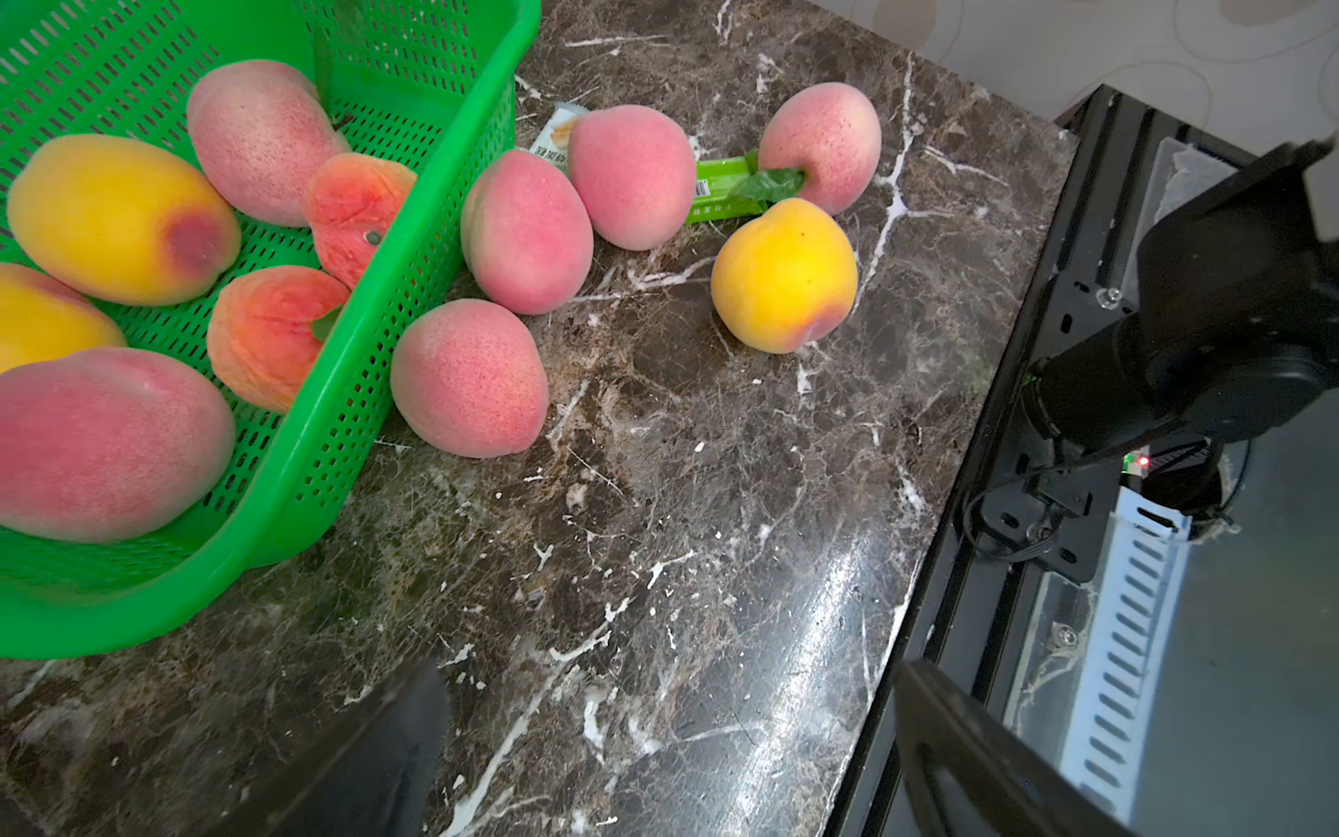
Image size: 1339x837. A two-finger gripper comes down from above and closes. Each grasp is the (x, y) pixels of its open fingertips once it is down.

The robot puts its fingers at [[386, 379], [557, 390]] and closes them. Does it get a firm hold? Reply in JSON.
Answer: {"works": true}

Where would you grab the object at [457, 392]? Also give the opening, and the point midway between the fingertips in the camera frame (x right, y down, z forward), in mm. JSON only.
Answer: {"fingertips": [[398, 442], [548, 333]], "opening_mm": 90, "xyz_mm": [-97, -14, 244]}

